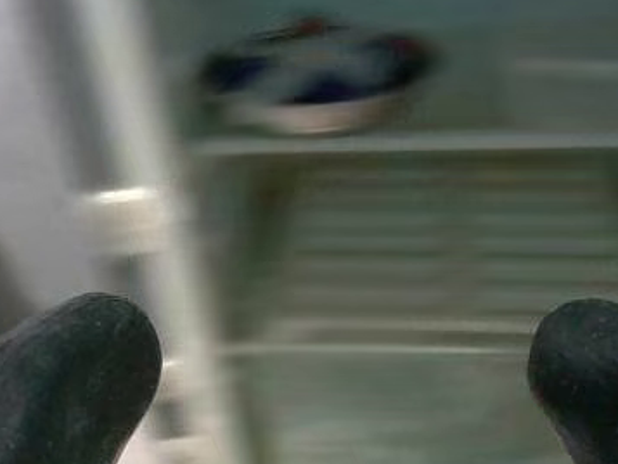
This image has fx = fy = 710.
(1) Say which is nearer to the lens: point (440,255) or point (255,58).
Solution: point (255,58)
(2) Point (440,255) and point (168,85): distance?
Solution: approximately 266 millimetres
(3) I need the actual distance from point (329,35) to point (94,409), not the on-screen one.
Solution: approximately 440 millimetres
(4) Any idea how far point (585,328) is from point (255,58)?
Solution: approximately 428 millimetres
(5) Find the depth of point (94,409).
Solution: approximately 81 millimetres
